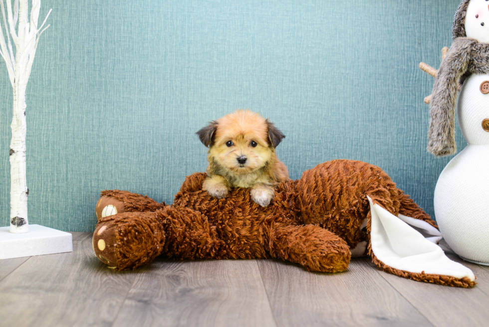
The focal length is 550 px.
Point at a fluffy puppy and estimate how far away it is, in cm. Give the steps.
Location: (243, 156)
Endpoints: (225, 116), (266, 206)
Size in the image = √((266 - 225)² + (206 - 116)²) = 99 px
Real size ≈ 12.2 cm
Distance = focal length · real size / size in the image = 550 · 12.2 / 99 = 67.8 cm
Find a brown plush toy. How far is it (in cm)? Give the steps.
Location: (281, 226)
Endpoints: (99, 223), (437, 232)
Size in the image = √((437 - 99)² + (232 - 223)²) = 338 px
Real size ≈ 40.8 cm
Distance = focal length · real size / size in the image = 550 · 40.8 / 338 = 66.4 cm
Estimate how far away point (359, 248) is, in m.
0.69
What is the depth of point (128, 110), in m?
0.82
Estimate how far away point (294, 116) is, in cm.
82.5
